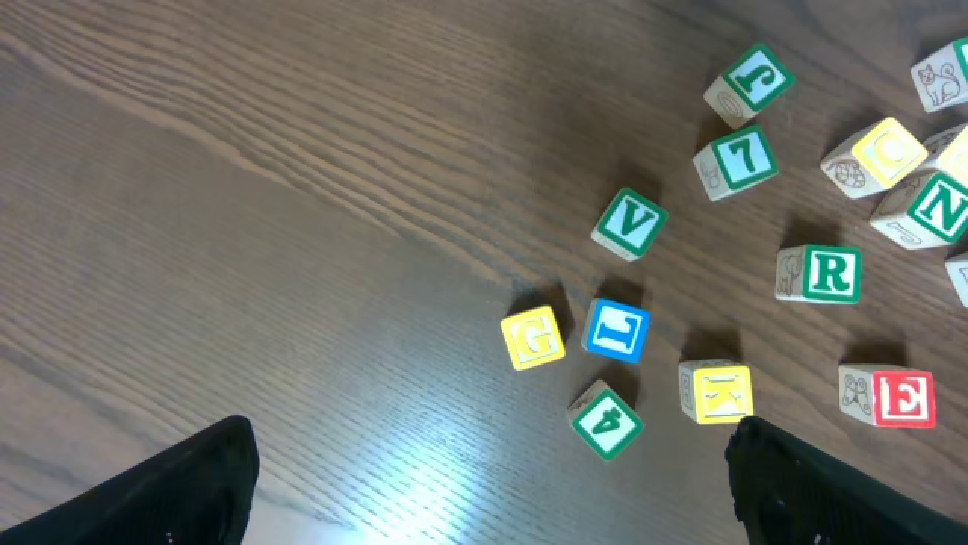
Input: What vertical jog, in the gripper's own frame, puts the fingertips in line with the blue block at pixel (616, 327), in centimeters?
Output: 7.4 cm down.
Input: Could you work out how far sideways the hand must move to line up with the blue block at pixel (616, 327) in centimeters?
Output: 7.2 cm right.
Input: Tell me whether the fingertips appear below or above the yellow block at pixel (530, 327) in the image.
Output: Below.
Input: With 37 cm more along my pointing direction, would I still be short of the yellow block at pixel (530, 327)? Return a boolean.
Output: False
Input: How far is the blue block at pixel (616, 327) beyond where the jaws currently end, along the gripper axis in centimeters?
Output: 16.0 cm.
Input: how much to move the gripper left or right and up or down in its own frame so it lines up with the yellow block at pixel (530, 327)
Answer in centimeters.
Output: 2.4 cm right; 7.7 cm down.
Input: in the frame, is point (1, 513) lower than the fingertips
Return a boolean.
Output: True.
